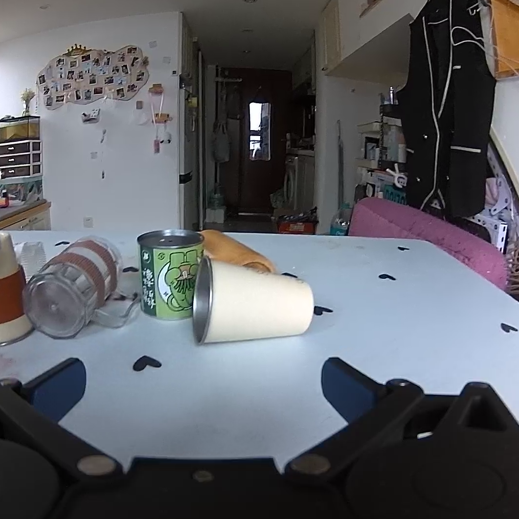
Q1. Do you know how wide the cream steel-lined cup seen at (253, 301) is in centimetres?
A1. 6.3

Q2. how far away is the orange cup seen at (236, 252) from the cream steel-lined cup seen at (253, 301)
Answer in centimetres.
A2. 9.2

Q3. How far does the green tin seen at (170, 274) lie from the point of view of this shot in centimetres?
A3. 37.0

